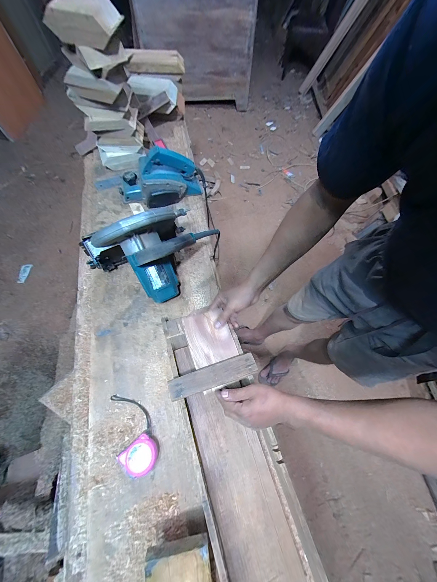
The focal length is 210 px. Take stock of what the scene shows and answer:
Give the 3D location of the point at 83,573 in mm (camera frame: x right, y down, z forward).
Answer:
(-259, 543, 398)

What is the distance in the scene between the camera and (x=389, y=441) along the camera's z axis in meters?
0.278

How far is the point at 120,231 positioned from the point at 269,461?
0.588 meters

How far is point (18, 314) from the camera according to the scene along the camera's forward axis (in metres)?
1.340

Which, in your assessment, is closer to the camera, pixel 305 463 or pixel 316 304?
pixel 316 304

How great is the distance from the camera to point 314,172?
2.045 m

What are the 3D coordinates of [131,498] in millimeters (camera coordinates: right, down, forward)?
(-184, 438, 438)

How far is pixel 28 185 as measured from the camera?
6.229 feet

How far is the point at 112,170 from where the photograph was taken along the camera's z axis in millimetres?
777

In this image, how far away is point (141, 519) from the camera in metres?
0.426

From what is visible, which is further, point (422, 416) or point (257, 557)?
point (257, 557)

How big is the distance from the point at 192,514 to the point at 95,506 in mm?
201

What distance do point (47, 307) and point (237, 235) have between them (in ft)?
4.542

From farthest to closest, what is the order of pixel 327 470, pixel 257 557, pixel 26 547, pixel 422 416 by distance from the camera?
pixel 327 470
pixel 26 547
pixel 257 557
pixel 422 416

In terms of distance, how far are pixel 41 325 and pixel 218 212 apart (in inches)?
55.98

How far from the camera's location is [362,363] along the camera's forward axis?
0.611 metres

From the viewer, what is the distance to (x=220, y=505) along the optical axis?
0.391 meters

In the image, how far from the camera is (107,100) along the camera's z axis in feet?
1.965

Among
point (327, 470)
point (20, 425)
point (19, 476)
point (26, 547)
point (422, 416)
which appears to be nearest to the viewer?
point (422, 416)

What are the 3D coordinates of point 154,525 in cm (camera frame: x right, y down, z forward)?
(-13.1, 47.8, 42.2)

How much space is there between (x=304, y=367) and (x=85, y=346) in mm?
1087

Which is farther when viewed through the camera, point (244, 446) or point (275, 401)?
point (244, 446)

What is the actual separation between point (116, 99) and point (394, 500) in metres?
1.932
